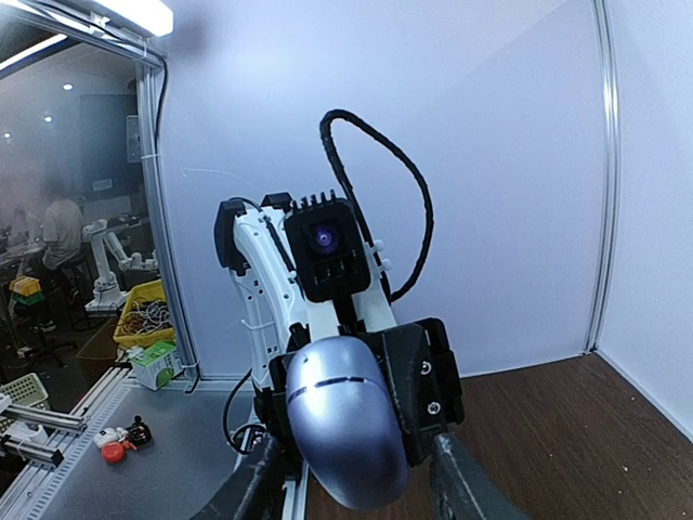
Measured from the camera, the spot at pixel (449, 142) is 27 in away.
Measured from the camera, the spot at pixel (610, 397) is 24 in away.
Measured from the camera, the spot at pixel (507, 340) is 32 in away.
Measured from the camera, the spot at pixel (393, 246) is 29 in away.
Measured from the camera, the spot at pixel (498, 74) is 25 in away.
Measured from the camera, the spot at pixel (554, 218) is 29 in away.
